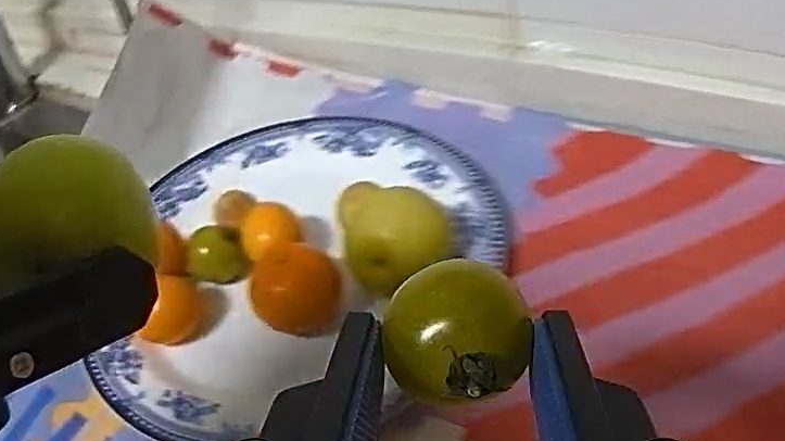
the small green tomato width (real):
27 millimeters
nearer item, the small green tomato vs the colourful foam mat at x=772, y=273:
the small green tomato
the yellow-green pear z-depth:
277 millimeters
